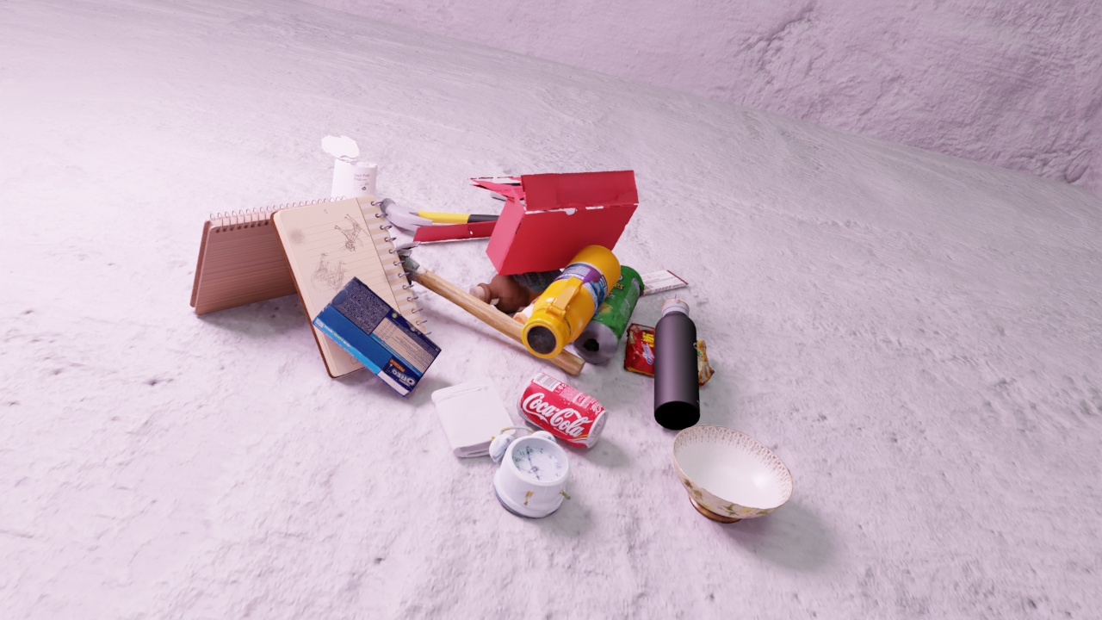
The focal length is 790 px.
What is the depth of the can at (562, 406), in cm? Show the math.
Edges: (522, 391), (601, 432)
True size across the view ≈ 11.2 cm
Apparent size = √((601 − 522)² + (432 − 391)²) = 89 px
Distance from the camera = focal length × true size ÷ apparent size = 790 × 11.2 ÷ 89 = 99.4 cm
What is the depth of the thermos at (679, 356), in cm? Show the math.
Edges: (675, 298), (676, 430)
True size across the view ≈ 18.8 cm
Apparent size = √((676 − 675)² + (430 − 298)²) = 132 px
Distance from the camera = focal length × true size ÷ apparent size = 790 × 18.8 ÷ 132 = 112.5 cm
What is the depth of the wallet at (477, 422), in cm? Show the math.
Edges: (457, 384), (486, 455)
True size across the view ≈ 9.5 cm
Apparent size = √((486 − 457)² + (455 − 384)²) = 77 px
Distance from the camera = focal length × true size ÷ apparent size = 790 × 9.5 ÷ 77 = 97.5 cm
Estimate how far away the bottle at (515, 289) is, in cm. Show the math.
Edges: (470, 289), (554, 280)
True size across the view ≈ 13.2 cm
Apparent size = √((554 − 470)² + (289 − 280)²) = 84 px
Distance from the camera = focal length × true size ÷ apparent size = 790 × 13.2 ÷ 84 = 124.1 cm
